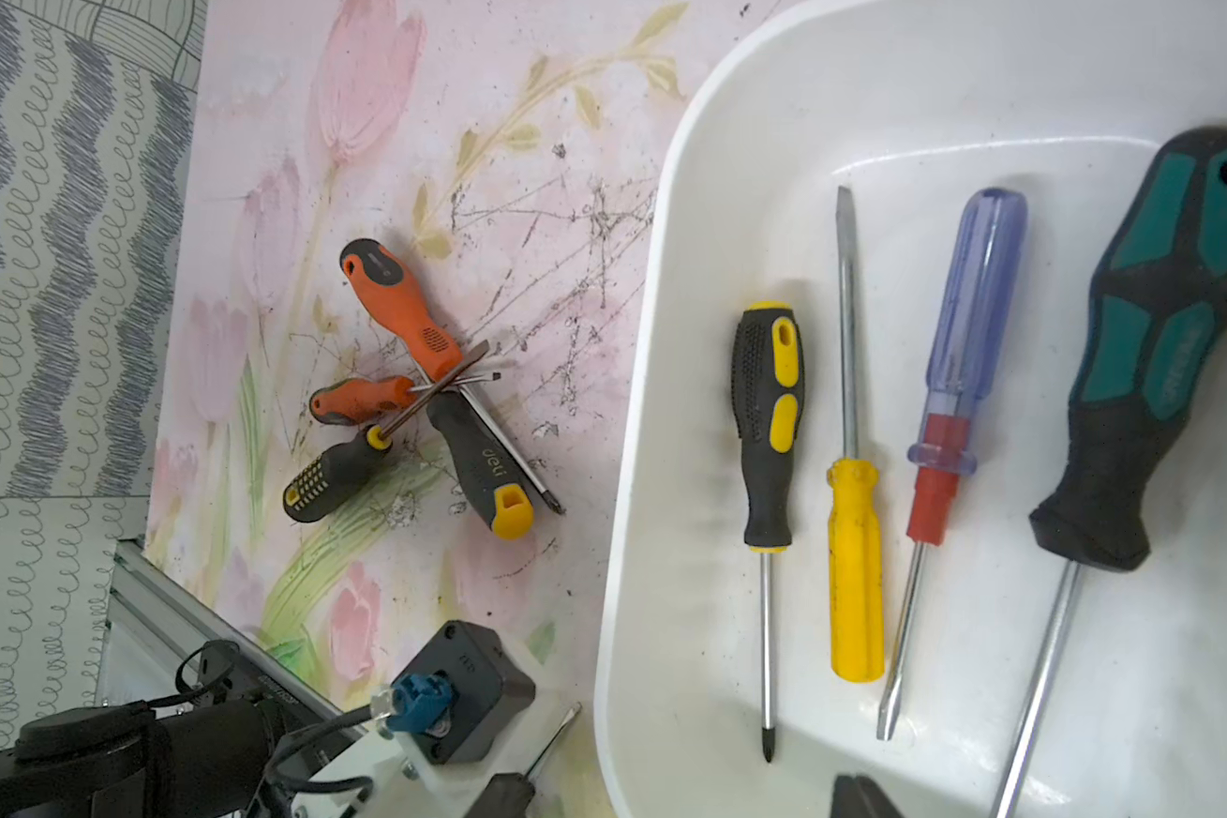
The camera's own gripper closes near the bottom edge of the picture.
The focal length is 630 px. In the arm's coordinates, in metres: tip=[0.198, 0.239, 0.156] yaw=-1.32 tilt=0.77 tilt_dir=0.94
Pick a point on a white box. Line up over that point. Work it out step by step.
White box: pixel (996, 72)
Going straight down, the gripper lands at: (887, 660)
Error right in the picture ≈ 0.040 m
Error up in the picture ≈ 0.163 m
Picture right, in the arm's axes = (cos(yaw), sin(yaw)) = (cos(-1.32), sin(-1.32)) = (0.248, -0.969)
Picture up, in the arm's axes = (-sin(yaw), cos(yaw)) = (0.969, 0.248)
Move = error right × picture right + error up × picture up = 0.040 × (0.248, -0.969) + 0.163 × (0.969, 0.248) = (0.168, 0.002) m
Goal = tip + move = (0.198, 0.239) + (0.168, 0.002) = (0.366, 0.241) m
Length of the move = √(0.168² + 0.002²) = 0.168 m
Lined up already (within 0.02 m)? 0.168 ≥ 0.02, so no
